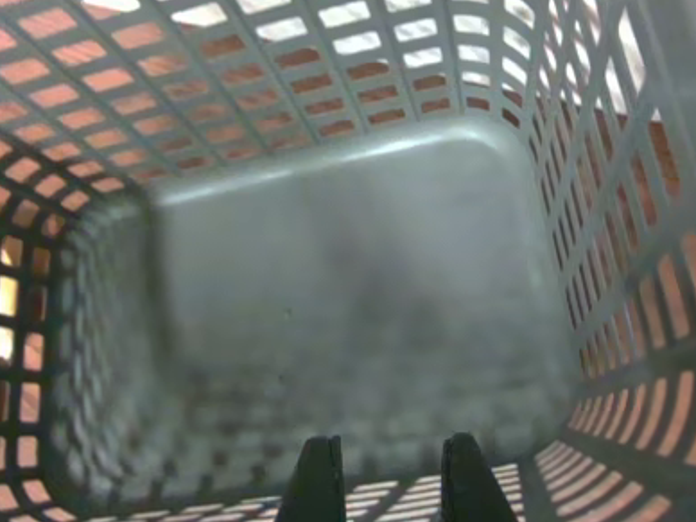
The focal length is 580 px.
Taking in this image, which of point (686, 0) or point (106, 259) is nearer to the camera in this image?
point (686, 0)

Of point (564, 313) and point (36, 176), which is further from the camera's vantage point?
point (36, 176)

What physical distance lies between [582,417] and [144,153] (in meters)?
0.33

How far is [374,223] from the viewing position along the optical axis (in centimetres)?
40.1

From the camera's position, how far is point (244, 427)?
0.39 metres

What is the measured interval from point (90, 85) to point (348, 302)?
20.3 centimetres

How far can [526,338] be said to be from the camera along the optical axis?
34.6 centimetres

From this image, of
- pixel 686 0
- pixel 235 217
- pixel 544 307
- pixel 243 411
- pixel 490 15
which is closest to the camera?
pixel 686 0

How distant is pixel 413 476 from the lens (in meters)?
0.34

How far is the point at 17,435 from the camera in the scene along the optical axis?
0.40 m

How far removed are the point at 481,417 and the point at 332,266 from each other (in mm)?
141

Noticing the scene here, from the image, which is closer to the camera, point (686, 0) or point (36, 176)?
point (686, 0)

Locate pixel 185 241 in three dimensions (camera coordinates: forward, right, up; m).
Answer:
(0.443, -0.118, 0.014)

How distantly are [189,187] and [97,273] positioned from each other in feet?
0.31

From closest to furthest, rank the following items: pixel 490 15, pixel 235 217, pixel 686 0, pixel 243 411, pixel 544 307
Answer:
pixel 686 0
pixel 490 15
pixel 544 307
pixel 243 411
pixel 235 217

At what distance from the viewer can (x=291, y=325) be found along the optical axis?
15.69 inches

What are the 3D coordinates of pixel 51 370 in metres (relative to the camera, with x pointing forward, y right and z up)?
(0.429, -0.208, -0.077)

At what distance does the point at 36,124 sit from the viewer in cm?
38.7

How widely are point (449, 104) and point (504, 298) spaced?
13.4cm

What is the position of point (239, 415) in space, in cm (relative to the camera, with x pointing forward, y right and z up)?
(39.1, -7.1, -10.2)

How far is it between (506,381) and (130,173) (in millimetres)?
303

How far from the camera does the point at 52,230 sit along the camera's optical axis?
456 mm

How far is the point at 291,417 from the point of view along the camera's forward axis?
1.243 feet
